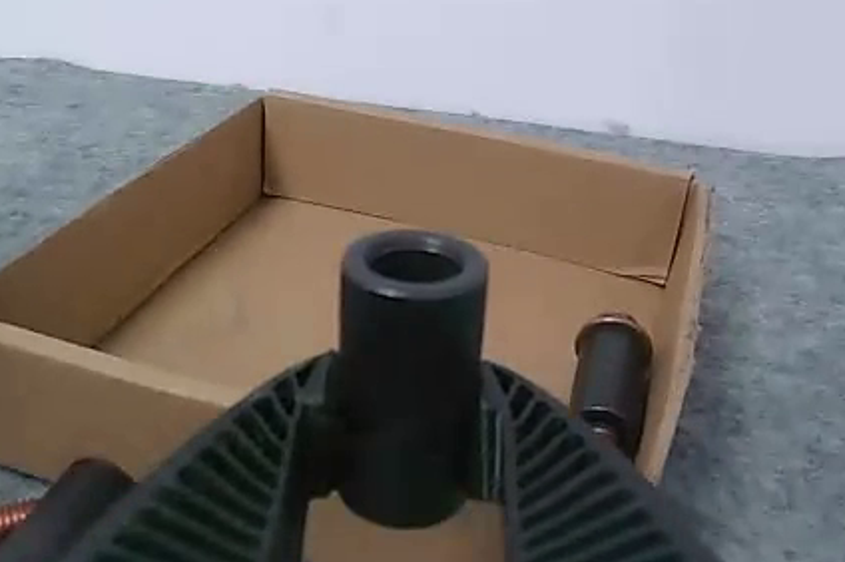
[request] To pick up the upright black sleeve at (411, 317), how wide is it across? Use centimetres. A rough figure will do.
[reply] roughly 2 centimetres
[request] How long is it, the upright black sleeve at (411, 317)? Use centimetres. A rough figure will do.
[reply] roughly 4 centimetres
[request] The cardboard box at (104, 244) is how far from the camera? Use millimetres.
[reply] roughly 242 millimetres
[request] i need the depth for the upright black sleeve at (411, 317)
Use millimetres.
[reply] roughly 103 millimetres
